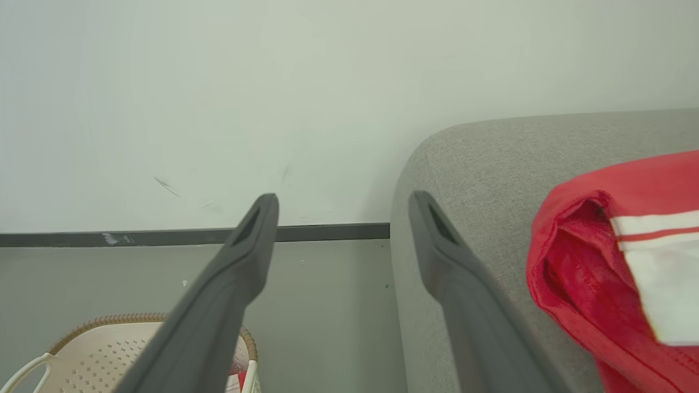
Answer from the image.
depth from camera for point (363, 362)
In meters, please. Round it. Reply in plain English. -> Point (363, 362) is at a depth of 0.52 m.
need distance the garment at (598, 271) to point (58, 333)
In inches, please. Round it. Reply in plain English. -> The Euclidean distance from the garment at (598, 271) to point (58, 333) measures 32 in.
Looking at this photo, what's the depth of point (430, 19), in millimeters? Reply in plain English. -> The z-distance from the camera to point (430, 19) is 437 mm.
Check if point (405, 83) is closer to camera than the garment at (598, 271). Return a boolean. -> false
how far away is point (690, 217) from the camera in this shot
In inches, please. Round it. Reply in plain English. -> In camera coordinates, point (690, 217) has a depth of 7 in.
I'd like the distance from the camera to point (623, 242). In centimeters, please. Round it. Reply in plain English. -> Measured from the camera, point (623, 242) is 16 cm away.
